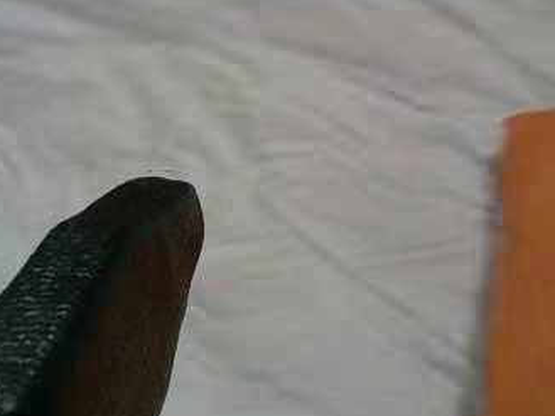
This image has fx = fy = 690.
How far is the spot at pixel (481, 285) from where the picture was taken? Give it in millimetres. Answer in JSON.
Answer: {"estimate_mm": 440}
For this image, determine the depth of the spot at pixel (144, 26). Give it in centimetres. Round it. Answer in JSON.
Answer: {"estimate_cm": 74}
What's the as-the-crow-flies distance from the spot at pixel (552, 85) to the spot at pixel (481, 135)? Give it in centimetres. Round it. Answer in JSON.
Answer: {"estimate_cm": 9}
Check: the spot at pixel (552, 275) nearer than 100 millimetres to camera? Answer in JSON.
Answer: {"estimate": false}
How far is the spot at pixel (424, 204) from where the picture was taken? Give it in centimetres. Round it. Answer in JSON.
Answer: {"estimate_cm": 50}
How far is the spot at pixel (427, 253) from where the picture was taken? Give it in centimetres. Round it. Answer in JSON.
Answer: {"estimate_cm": 47}
